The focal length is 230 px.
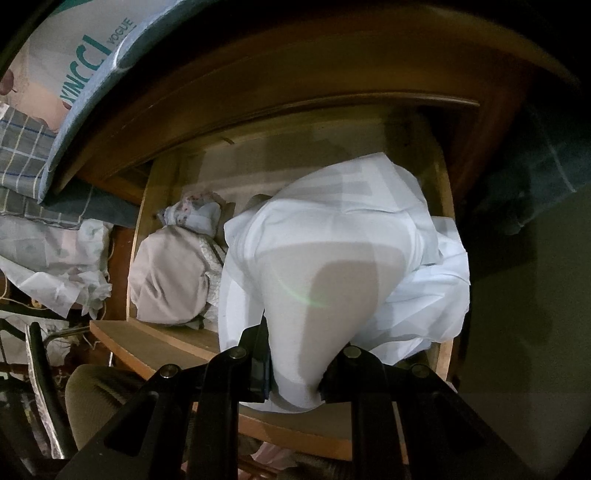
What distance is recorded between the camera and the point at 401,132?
0.23 metres

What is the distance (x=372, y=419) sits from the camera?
0.05 meters

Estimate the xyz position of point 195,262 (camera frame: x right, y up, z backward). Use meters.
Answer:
(-0.111, -0.013, -0.240)

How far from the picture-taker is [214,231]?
0.27 m

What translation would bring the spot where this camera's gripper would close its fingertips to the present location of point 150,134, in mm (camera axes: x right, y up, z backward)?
(-113, 127, -5)

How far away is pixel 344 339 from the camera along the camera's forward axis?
0.08 meters

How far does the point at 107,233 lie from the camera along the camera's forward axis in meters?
0.80

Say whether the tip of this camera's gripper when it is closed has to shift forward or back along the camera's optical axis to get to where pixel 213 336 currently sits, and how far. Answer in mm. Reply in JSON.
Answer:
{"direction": "forward", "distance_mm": 114}

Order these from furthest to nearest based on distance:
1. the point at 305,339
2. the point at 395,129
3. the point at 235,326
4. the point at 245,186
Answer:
the point at 245,186 > the point at 395,129 > the point at 235,326 > the point at 305,339

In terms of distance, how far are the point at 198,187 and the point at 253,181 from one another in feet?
0.33

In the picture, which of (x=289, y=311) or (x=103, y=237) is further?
(x=103, y=237)

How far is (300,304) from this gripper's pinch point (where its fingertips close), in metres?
0.05

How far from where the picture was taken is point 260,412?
10.5cm

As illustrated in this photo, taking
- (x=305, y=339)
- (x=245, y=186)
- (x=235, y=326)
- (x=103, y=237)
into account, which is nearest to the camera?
(x=305, y=339)

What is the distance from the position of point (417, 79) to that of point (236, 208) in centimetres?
25.3

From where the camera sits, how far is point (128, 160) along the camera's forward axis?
0.558 ft

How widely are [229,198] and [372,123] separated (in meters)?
0.21

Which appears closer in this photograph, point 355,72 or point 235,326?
point 355,72

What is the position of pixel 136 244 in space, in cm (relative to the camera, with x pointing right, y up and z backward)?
(-21.7, 0.8, -25.9)

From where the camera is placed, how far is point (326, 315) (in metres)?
0.08

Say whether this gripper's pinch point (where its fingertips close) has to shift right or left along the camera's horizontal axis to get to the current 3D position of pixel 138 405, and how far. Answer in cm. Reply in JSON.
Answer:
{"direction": "left", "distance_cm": 5.1}

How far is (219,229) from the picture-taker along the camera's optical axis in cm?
28.5

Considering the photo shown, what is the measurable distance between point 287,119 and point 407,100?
8.20 inches

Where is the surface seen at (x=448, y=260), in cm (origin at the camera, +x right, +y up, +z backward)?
(8.5, -0.5, -10.5)

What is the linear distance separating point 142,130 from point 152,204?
0.18m

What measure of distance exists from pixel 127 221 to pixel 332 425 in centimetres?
40.3

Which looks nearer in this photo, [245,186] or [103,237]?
[245,186]
